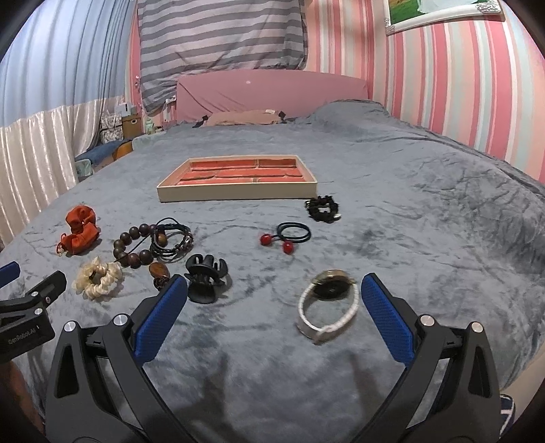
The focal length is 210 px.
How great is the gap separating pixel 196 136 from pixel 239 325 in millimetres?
1219

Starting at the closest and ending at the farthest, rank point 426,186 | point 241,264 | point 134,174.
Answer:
point 241,264, point 426,186, point 134,174

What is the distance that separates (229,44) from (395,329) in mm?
2344

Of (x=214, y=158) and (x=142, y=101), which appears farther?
(x=142, y=101)

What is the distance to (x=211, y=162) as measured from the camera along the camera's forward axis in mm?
605

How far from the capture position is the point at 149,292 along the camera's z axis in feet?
0.681

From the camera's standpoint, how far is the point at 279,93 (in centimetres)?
181.7

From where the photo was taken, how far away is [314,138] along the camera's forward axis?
108.4 centimetres

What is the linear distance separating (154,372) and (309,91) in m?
2.232

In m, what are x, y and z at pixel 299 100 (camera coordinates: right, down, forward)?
(0.265, -1.148, 1.840)

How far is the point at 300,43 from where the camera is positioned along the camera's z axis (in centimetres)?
156.1

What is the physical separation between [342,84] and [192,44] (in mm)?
1604

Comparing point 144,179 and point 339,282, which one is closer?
point 339,282

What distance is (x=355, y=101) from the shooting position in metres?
1.676

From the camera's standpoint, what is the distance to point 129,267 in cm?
24.3

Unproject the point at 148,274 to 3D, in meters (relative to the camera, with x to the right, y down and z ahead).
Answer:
(-0.164, 0.076, 0.235)

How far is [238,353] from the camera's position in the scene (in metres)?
0.154

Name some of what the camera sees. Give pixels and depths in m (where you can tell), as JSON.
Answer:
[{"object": "black frilly scrunchie", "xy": [323, 206], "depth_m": 0.396}, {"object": "orange scrunchie", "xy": [80, 233]}, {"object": "cream tray", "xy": [238, 195], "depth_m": 0.416}, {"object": "cream flower scrunchie", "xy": [97, 277], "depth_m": 0.202}, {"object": "white-strapped watch", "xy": [328, 305], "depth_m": 0.210}, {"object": "dark wooden bead bracelet", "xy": [136, 248]}]
